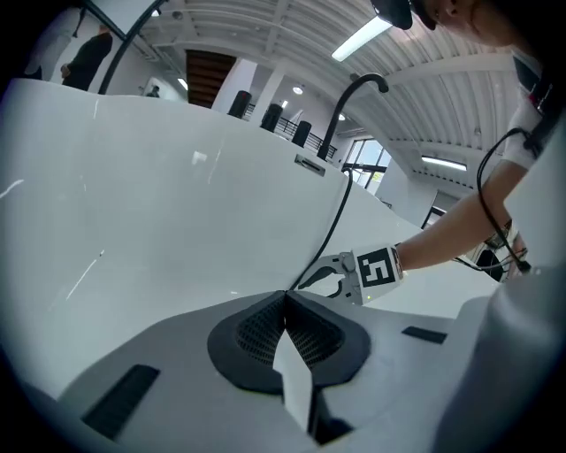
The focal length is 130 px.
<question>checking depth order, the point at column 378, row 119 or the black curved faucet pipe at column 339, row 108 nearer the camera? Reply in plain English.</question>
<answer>Going with the black curved faucet pipe at column 339, row 108.</answer>
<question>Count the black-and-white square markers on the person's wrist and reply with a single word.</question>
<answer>One</answer>
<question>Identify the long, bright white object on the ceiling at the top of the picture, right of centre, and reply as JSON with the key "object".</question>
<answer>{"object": "ceiling light"}</answer>
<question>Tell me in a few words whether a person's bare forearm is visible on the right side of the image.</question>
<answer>Yes, it is visible.</answer>
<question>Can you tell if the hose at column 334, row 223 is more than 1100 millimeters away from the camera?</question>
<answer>No</answer>
